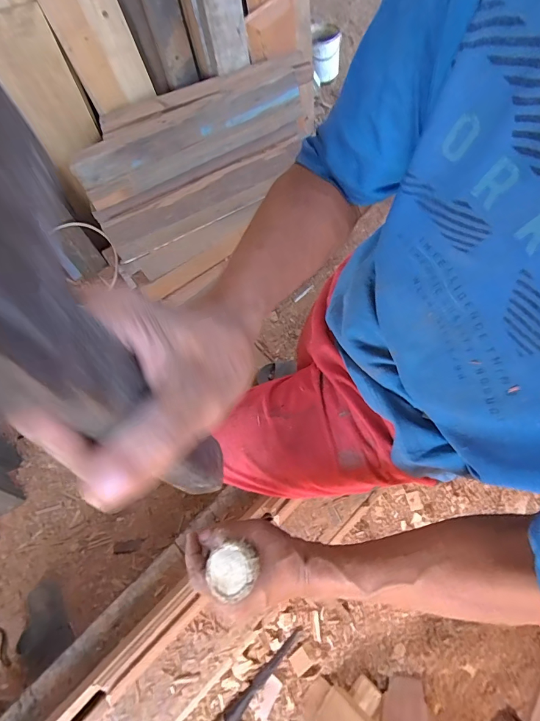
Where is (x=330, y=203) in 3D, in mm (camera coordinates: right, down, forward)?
(51, -135, 314)

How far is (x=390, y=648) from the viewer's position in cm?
82.3

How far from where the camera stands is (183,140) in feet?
3.328

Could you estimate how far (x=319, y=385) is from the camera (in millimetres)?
511

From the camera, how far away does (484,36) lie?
0.180 m

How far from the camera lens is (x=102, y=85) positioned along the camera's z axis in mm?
1103

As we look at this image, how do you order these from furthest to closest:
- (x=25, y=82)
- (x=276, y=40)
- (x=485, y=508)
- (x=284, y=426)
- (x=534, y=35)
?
1. (x=276, y=40)
2. (x=25, y=82)
3. (x=485, y=508)
4. (x=284, y=426)
5. (x=534, y=35)

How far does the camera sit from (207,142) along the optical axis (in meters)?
1.044

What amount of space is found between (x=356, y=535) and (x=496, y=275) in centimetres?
72.3

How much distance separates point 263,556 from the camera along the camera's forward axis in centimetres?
39.2

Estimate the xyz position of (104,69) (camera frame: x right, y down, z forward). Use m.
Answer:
(-0.497, -0.874, 1.069)

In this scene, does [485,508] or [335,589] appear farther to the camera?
[485,508]

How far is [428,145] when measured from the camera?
247 millimetres

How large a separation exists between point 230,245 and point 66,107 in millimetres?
621

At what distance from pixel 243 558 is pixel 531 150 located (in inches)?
15.06

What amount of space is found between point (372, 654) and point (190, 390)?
0.881m

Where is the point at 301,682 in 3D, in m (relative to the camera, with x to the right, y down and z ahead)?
(0.060, 0.619, 0.811)

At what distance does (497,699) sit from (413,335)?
0.789 meters

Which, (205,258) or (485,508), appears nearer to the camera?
(485,508)

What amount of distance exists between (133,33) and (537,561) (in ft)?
4.945

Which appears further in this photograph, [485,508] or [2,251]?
[2,251]

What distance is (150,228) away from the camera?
109.8cm

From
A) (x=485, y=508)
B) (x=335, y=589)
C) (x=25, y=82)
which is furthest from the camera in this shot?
(x=25, y=82)
